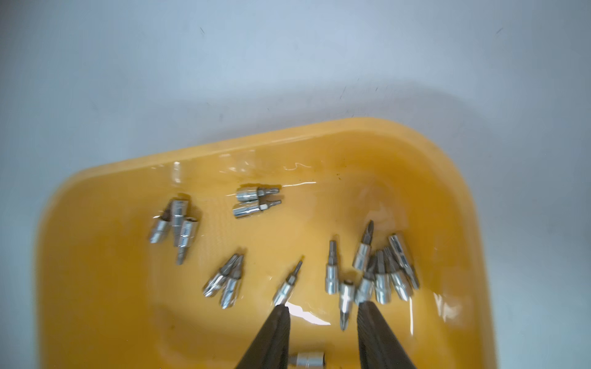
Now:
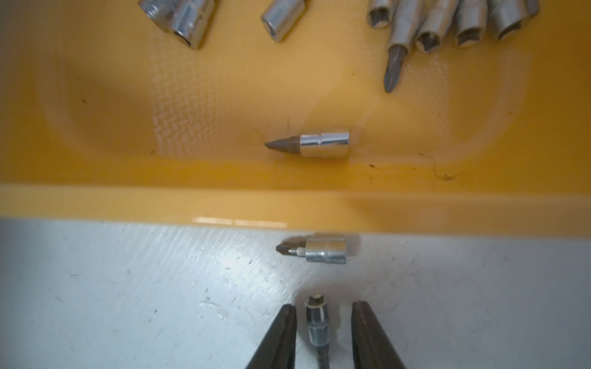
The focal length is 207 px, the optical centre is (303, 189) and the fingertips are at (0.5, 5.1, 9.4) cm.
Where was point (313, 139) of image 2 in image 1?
[303, 362]
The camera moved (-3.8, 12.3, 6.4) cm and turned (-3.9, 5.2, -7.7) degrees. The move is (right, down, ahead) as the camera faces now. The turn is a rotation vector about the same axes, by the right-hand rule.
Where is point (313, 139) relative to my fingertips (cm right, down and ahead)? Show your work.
Match in image 1: (303, 362)
Lens distortion: small, but non-square pixels can throw off triangulation
Estimated depth: about 8.6 cm
Right of the camera: about 0.4 cm
Down from the camera: about -1.9 cm
From the fingertips = (right, down, depth) - fingertips = (0.4, -1.9, 8.6) - (0.5, 5.1, 9.4) = (-0.1, -7.0, -0.8) cm
If I closed now, would that point be between the fingertips? no
